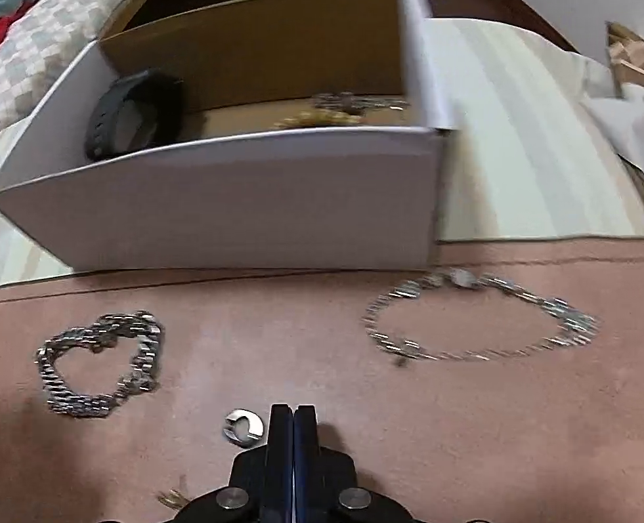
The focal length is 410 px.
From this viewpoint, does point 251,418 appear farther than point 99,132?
No

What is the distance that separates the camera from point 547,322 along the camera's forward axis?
135mm

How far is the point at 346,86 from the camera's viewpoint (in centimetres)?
21.2

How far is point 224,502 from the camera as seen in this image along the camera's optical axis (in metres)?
0.070

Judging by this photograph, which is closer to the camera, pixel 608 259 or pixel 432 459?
pixel 432 459

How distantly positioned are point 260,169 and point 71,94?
0.143 meters

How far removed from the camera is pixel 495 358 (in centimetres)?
13.2

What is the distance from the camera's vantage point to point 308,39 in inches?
7.42

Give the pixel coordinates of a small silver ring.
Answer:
(241,427)

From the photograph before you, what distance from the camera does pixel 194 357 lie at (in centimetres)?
14.9

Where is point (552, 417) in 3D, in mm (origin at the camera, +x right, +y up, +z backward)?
(82, -51, -117)

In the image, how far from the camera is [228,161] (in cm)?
11.1

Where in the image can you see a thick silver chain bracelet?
(105,361)

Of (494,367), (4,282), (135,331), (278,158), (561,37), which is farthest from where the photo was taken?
(561,37)

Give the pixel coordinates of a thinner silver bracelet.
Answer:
(479, 317)

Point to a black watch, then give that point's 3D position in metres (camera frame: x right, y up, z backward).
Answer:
(138, 114), at (-0.093, 0.080, -0.186)

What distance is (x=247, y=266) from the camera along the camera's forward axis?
0.163 m

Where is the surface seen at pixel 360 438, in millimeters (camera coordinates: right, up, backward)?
(14, -58, -125)

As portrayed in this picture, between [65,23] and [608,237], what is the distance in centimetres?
74.3

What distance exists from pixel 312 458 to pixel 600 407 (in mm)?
108

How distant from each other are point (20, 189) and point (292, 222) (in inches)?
4.19

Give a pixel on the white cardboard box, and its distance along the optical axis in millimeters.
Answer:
(230, 209), 131 millimeters
